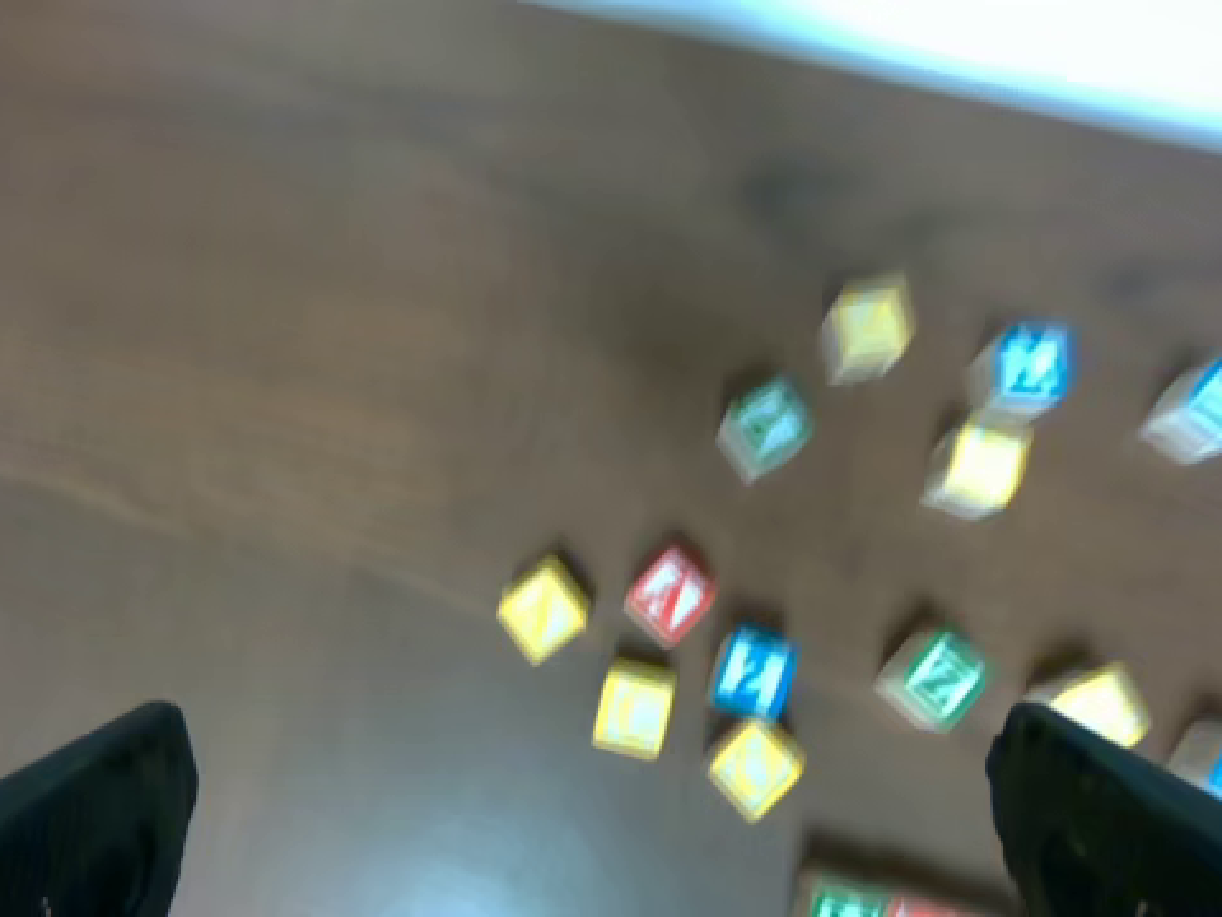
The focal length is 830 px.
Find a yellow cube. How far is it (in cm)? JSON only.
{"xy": [757, 767], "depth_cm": 35.3}
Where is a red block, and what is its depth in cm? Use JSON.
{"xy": [670, 597], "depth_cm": 37.0}
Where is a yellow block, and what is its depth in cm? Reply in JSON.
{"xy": [1101, 701], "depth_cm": 35.6}
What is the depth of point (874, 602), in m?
0.397
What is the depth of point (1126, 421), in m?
0.416
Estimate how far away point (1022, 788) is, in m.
0.090
